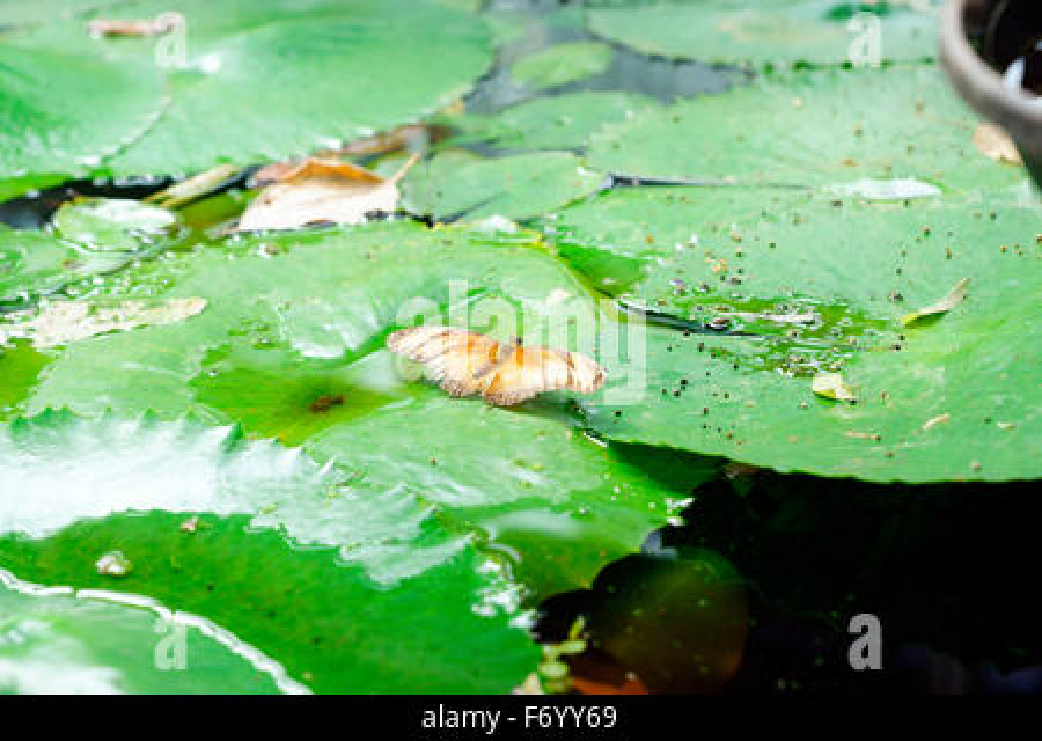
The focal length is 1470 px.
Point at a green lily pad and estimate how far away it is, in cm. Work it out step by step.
Location: (357, 394)
Edges: (103, 288), (695, 482)
Apparent size = sqrt((695 - 103)^2 + (482 - 288)^2) = 623 px
Real size: about 21.8 cm
Depth = focal length * real size / apparent size = 1470 * 21.8 / 623 = 51.4 cm
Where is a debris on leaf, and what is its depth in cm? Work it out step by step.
Location: (320, 195)
Edges: (246, 209), (415, 160)
Apparent size = sqrt((415 - 246)^2 + (209 - 160)^2) = 176 px
Real size: about 8.0 cm
Depth = focal length * real size / apparent size = 1470 * 8.0 / 176 = 66.8 cm
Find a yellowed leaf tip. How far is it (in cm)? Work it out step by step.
Location: (938, 304)
Edges: (901, 323), (969, 283)
Apparent size = sqrt((969 - 901)^2 + (323 - 283)^2) = 79 px
Real size: about 2.6 cm
Depth = focal length * real size / apparent size = 1470 * 2.6 / 79 = 48.4 cm
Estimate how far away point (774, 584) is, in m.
0.431
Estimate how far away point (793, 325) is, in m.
0.514
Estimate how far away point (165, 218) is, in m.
0.665
